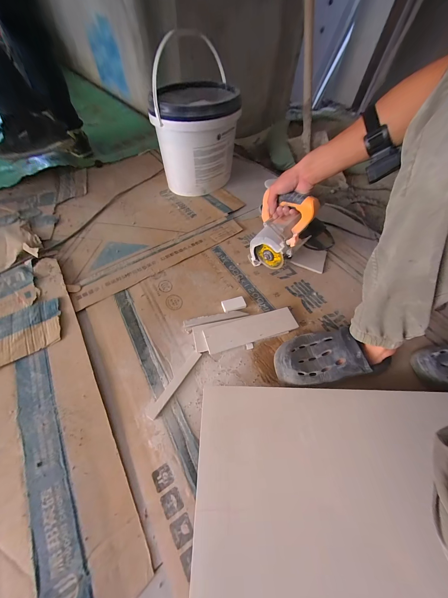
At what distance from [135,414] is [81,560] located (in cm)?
19.4

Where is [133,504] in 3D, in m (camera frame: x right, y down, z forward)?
(-0.153, 0.344, 0.354)

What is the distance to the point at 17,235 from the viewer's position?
691 mm

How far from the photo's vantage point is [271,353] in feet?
1.672

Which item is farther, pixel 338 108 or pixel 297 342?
pixel 338 108

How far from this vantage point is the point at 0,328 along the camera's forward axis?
1.656ft

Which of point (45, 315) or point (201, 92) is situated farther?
point (201, 92)

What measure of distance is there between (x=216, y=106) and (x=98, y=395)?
916 millimetres

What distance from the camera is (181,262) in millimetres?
661

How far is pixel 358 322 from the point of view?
0.367m

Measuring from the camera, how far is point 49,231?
0.718 metres

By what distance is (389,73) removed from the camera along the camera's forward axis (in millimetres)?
1803

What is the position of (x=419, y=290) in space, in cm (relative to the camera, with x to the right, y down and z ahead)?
(24.1, -1.0, 26.0)

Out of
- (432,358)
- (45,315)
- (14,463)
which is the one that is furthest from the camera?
(45,315)

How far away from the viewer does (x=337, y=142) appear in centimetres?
42.6

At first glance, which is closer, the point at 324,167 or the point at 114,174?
the point at 324,167

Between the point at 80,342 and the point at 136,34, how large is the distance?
5.076 ft

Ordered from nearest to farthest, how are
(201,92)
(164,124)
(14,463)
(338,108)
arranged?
(14,463), (164,124), (201,92), (338,108)

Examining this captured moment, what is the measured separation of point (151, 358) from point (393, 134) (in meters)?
0.648

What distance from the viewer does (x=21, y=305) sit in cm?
54.7

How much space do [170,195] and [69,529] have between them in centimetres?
97.0

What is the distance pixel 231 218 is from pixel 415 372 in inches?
27.76

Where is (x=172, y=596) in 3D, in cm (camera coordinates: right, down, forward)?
(-7.4, 42.7, 30.4)
